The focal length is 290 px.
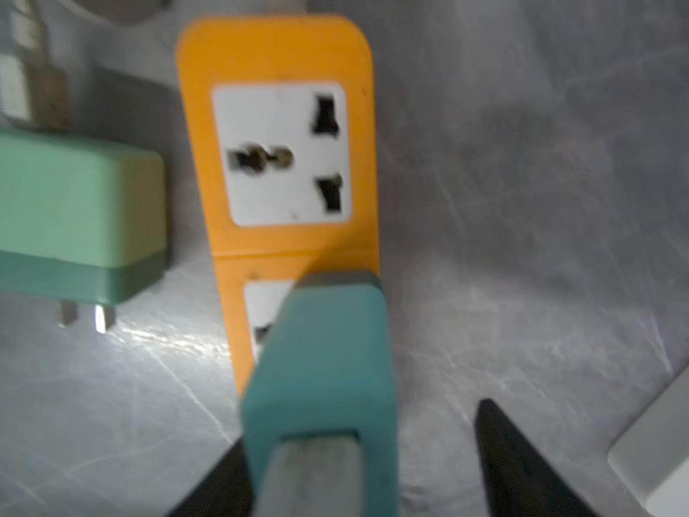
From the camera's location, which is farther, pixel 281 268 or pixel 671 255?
pixel 671 255

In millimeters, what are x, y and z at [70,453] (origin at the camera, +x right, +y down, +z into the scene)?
(-127, 85, 151)

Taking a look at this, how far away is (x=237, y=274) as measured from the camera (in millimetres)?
89

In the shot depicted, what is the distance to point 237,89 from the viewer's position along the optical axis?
0.075 metres

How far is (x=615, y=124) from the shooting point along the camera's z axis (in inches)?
4.16

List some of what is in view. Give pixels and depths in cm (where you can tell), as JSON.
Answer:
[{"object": "teal adapter", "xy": [326, 359]}, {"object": "orange power strip", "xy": [277, 53], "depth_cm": 7.3}, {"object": "loose green adapter", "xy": [63, 201], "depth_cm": 9.4}]

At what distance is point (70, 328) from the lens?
0.439ft

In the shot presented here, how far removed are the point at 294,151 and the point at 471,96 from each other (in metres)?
0.074

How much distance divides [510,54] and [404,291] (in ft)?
0.312

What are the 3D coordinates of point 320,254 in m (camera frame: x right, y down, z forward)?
(-0.006, -0.001, 0.086)

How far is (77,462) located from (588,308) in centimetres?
25.1

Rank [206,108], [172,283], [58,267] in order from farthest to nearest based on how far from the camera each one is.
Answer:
[172,283] > [58,267] > [206,108]

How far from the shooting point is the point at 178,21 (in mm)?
100

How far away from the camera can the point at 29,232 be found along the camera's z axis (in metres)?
0.097

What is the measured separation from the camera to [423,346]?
132 millimetres

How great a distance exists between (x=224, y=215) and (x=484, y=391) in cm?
13.7

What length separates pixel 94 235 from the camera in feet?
0.317

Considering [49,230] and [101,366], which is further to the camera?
[101,366]
